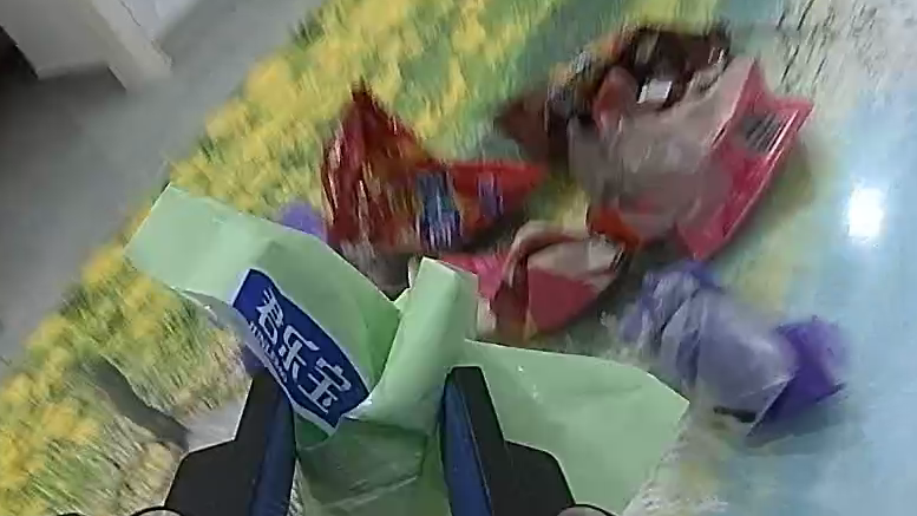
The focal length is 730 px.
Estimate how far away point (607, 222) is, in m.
0.227
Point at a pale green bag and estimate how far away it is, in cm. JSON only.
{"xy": [361, 361], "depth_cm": 12.2}
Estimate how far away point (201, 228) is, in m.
0.124
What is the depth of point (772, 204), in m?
0.231
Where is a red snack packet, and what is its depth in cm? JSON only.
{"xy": [393, 196], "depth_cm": 29.2}
